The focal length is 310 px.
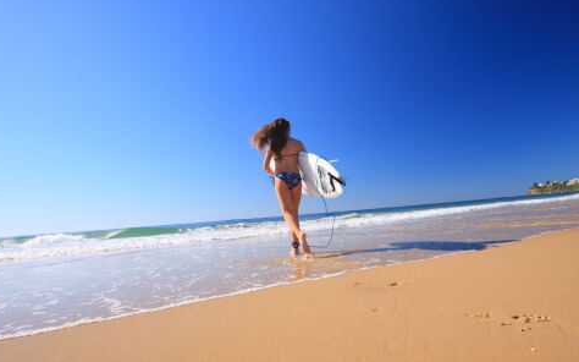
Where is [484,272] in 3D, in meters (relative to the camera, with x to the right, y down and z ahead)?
(1.71, 0.80, 2.65)

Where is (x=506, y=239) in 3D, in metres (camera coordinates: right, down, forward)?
(3.39, 0.91, 4.65)

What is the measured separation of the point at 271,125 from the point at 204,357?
3.87 meters

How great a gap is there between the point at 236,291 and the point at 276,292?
1.61 feet

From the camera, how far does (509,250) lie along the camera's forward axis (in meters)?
3.57

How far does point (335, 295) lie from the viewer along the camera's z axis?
2.48 m

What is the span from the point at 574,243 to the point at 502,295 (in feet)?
8.26

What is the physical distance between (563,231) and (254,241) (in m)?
6.73

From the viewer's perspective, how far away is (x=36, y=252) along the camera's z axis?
11549mm

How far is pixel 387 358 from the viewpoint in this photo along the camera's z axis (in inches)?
55.0

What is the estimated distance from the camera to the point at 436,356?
136 cm

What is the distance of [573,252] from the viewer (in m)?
3.05

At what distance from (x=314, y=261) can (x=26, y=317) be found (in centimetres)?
295

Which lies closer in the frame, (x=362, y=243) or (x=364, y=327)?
(x=364, y=327)

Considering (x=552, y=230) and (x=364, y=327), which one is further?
(x=552, y=230)

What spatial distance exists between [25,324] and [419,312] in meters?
3.03

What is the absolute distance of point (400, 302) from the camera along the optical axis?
83.5 inches

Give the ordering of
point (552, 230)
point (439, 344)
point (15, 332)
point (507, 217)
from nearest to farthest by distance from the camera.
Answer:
point (439, 344) → point (15, 332) → point (552, 230) → point (507, 217)

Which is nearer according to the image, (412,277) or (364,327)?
(364,327)

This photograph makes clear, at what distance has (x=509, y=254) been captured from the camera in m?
3.27

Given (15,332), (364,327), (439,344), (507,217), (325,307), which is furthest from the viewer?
(507,217)

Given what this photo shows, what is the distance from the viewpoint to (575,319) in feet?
4.96

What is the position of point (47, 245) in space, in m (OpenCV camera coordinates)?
(-14.07, 3.71, 20.10)
